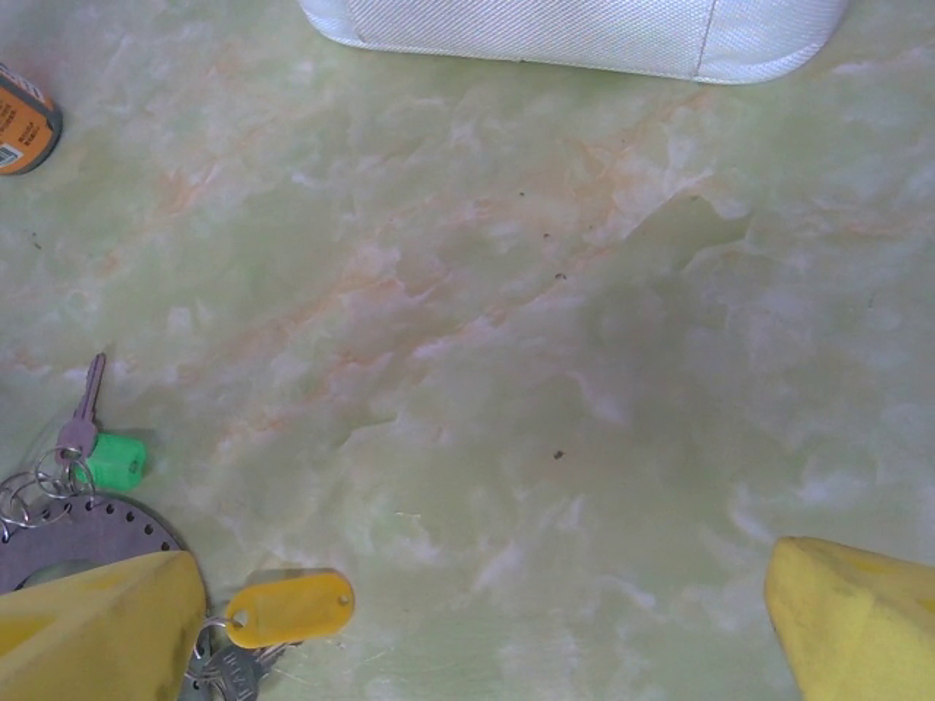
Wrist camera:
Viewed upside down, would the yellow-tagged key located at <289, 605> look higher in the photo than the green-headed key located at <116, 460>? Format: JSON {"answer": "yes"}
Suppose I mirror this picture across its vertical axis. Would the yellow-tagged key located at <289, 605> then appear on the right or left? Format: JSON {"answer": "right"}
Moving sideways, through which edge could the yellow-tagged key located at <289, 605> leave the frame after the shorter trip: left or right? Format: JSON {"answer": "left"}
